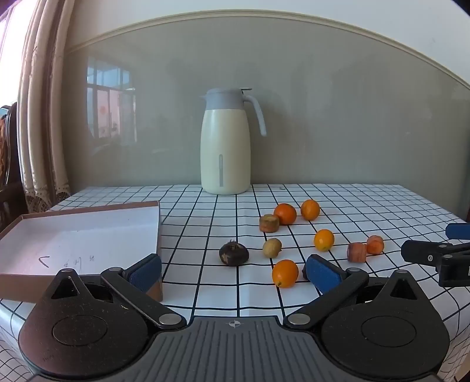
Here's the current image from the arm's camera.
Prompt: A scan reads the image's pixels row by row starting from the bottom. Which does it reach first, the cream thermos jug or the orange at column 284, row 271?
Response: The orange

Prompt: Moving the cream thermos jug and the dark chestnut-like fruit at column 234, row 254 only sideways so that one eclipses the other as seen from the camera, which does the eclipsing, the dark chestnut-like fruit at column 234, row 254 or the cream thermos jug?
Response: The dark chestnut-like fruit

